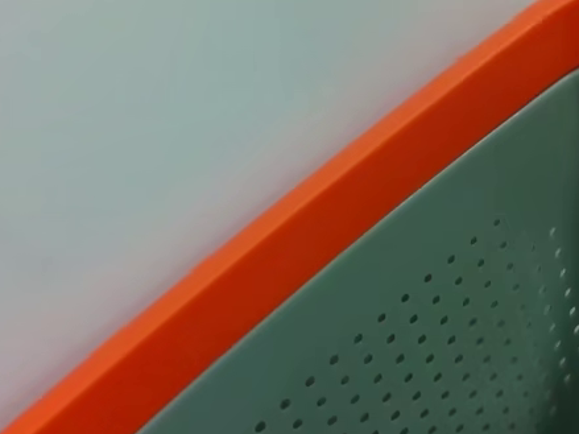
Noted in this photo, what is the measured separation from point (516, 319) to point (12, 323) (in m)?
0.171

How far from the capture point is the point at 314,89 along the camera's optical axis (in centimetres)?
22.5

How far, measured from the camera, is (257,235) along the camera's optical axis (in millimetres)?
211

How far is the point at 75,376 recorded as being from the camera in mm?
195

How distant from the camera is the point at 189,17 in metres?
0.197

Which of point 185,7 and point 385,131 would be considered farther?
point 385,131

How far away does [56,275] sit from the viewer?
0.202m

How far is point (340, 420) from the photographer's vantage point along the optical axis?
0.823 ft

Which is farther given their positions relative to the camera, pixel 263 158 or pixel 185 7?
pixel 263 158

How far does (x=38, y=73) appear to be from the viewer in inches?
7.18

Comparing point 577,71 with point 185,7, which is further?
point 577,71

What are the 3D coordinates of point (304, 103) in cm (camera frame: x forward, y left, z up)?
(22.4, -0.4, 3.1)

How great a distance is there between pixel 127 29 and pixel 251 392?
10.3cm

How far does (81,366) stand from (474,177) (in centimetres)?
12.8

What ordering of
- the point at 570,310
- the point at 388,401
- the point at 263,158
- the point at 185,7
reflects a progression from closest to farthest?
1. the point at 185,7
2. the point at 263,158
3. the point at 388,401
4. the point at 570,310

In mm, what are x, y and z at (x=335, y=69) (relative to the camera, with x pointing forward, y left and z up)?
(226, -13, 41)

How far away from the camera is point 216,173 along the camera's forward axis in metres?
0.217

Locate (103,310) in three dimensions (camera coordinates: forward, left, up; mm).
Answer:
(213, 49, -25)

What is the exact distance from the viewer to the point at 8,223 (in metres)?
0.190

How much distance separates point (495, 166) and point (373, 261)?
5.0 centimetres

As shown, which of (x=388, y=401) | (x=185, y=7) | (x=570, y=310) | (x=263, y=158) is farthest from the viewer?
(x=570, y=310)

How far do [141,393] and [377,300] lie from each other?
3.06 inches

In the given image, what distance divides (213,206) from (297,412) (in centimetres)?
6.8
